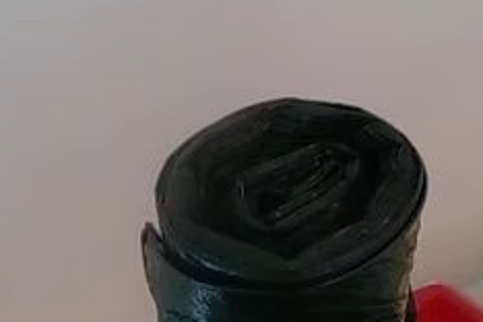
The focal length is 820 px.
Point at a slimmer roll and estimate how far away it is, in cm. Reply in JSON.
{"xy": [279, 252], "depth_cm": 13.6}
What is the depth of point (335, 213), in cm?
14.1
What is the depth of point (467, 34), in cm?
49.1
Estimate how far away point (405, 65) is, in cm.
47.8
